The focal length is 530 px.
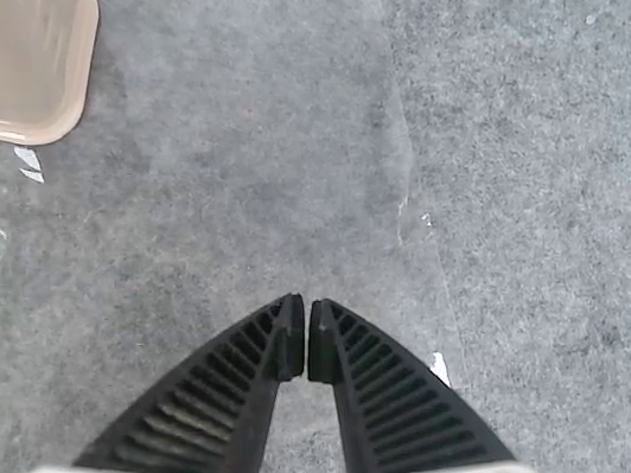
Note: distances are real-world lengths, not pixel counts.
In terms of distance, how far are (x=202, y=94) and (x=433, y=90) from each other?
0.370 ft

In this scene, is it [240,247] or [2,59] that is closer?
[2,59]

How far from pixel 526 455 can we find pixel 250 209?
0.586 feet

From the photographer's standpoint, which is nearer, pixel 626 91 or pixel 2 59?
pixel 2 59

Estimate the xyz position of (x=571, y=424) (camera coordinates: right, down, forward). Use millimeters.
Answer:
(130, 96, 267)

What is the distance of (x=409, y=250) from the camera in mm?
253

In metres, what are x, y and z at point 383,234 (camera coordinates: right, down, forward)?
(0.032, -0.001, 0.250)

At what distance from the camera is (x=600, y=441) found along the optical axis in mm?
271

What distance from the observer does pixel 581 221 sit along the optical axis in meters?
0.281

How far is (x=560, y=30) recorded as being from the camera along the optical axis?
0.951ft

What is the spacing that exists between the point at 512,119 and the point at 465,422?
223mm

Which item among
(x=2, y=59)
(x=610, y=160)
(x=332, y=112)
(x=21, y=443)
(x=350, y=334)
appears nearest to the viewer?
(x=350, y=334)

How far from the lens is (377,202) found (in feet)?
0.822

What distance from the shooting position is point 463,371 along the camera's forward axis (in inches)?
10.01

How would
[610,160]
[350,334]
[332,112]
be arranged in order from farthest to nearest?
1. [610,160]
2. [332,112]
3. [350,334]

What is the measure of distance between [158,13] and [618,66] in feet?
0.822

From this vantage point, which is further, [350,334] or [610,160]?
[610,160]

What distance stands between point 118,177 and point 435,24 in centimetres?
17.1

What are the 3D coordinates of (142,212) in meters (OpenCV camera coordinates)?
(-0.070, -0.010, 0.223)

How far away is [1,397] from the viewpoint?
0.204 metres

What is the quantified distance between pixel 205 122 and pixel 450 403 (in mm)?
175

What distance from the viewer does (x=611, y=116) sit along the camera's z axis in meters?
0.293

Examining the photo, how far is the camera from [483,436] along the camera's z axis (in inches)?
3.37
